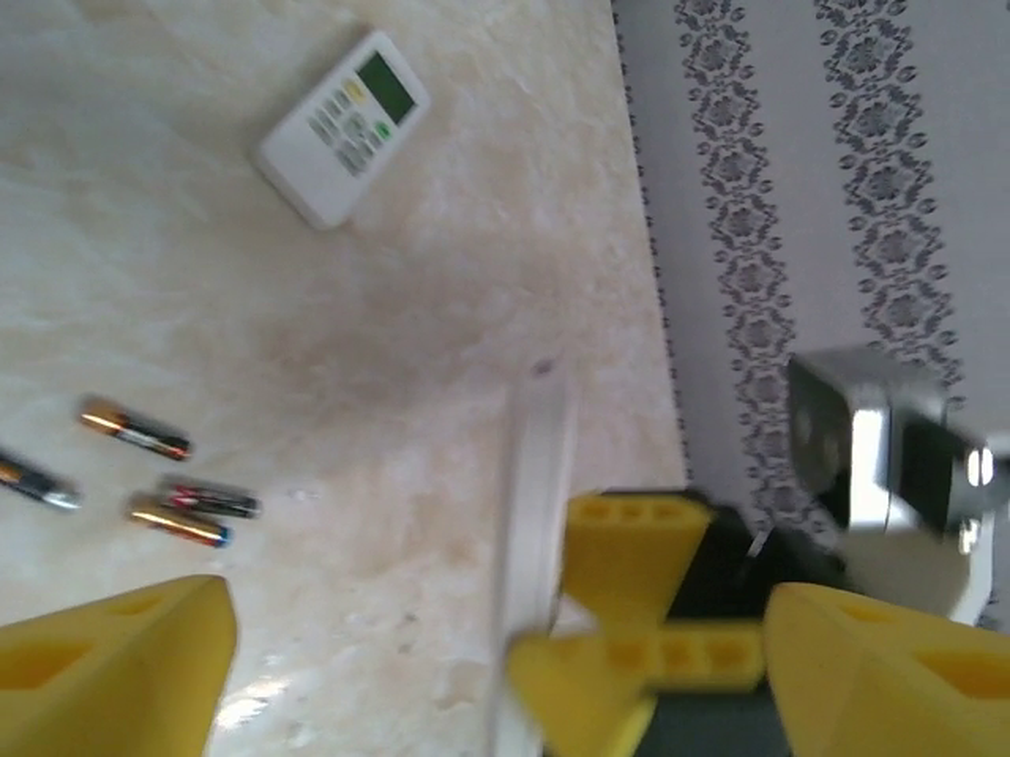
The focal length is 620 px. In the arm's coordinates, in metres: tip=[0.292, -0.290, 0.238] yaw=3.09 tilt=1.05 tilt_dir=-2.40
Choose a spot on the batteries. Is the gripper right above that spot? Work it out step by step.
Batteries: at (205, 500)
Where the gripper would land: (46, 550)
Error right in the image ~ 0.055 m
Error up in the image ~ 0.020 m
Image right, in the arm's axes = (cos(yaw), sin(yaw)) = (cos(3.09), sin(3.09)) = (-0.999, 0.052)
Image up, in the arm's axes = (-sin(yaw), cos(yaw)) = (-0.052, -0.999)
Move = error right * image right + error up * image up = 0.055 * (-0.999, 0.052) + 0.020 * (-0.052, -0.999) = (-0.056, -0.017) m
Goal = tip + move = (0.292, -0.290) + (-0.056, -0.017) = (0.236, -0.307) m
Distance to move = sqrt((-0.056)**2 + (-0.017)**2) = 0.059 m
Lined up (within 0.02 m)? 0.059 >= 0.02, so no
